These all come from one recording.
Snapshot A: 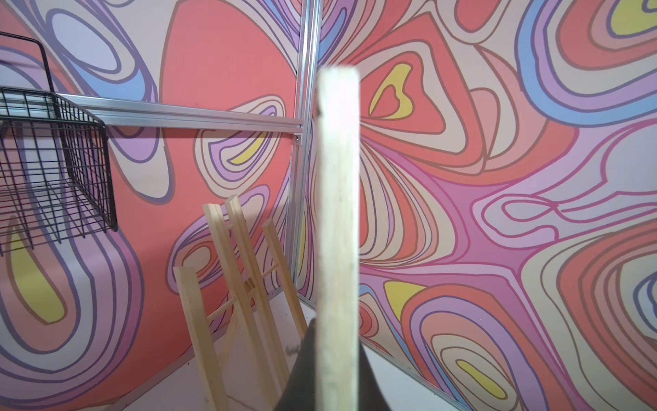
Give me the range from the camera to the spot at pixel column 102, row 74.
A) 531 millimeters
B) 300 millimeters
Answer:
B
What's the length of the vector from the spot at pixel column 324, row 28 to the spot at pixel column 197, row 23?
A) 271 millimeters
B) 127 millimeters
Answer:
A
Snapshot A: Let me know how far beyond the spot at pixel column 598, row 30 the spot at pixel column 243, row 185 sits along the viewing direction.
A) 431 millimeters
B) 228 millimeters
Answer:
B
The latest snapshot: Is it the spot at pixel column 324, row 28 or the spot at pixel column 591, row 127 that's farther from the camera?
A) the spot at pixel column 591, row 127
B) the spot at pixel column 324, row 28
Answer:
B
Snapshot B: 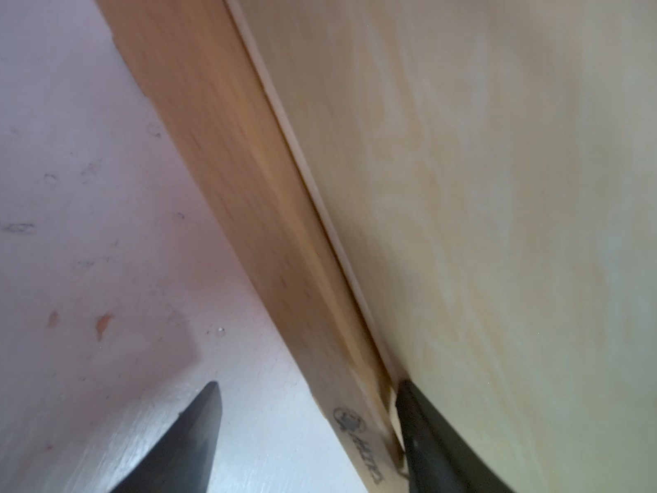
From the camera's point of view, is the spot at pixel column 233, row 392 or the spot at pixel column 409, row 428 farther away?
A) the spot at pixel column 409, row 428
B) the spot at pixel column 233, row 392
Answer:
B
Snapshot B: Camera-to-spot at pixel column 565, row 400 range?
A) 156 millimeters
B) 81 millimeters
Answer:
B
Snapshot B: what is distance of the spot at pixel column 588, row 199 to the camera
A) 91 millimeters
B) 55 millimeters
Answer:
B
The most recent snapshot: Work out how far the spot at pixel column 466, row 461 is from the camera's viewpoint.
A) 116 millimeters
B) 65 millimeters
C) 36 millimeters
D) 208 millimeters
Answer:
B
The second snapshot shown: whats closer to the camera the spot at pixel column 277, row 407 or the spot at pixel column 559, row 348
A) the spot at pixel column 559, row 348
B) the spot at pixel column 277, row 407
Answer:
A
